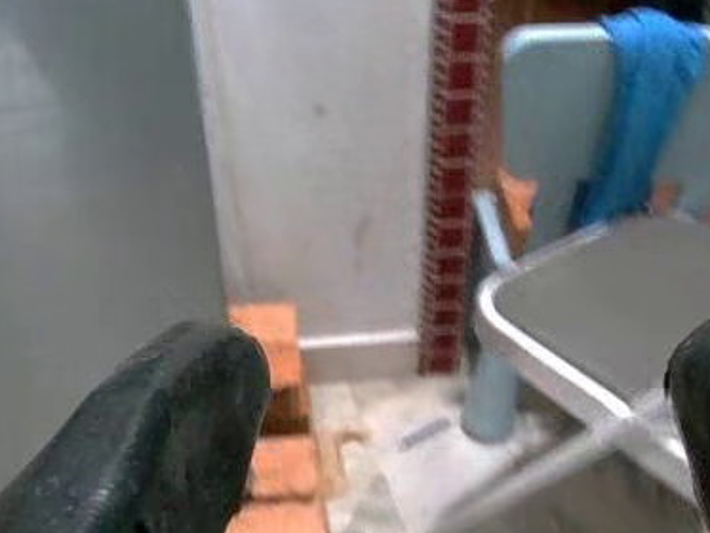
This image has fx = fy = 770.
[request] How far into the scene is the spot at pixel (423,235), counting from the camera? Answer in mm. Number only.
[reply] 1125
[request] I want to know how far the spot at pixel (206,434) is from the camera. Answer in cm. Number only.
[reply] 8.2
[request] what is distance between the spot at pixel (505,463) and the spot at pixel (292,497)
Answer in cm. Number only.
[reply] 39.3
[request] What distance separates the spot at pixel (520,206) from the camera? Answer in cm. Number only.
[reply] 103.8
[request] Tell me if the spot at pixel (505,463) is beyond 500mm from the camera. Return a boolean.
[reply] true
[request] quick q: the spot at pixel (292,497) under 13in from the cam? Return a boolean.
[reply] false
